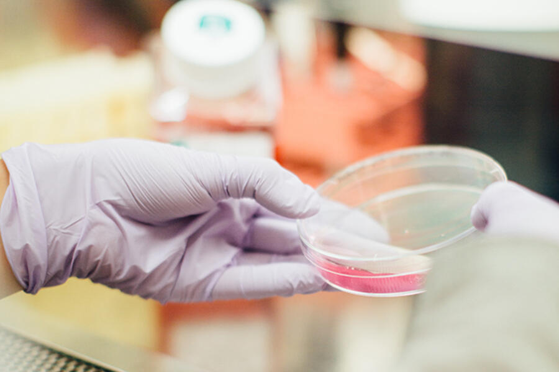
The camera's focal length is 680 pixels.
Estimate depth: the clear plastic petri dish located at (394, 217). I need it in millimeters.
330 mm.
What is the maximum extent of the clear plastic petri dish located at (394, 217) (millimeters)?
93 mm.
